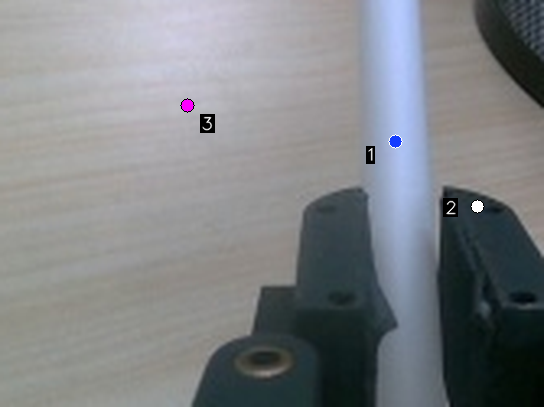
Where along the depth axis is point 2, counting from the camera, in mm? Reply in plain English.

Around 97 mm.

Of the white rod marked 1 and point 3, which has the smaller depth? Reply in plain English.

The white rod marked 1, I think.

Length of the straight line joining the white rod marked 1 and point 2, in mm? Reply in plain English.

Just about 19 mm.

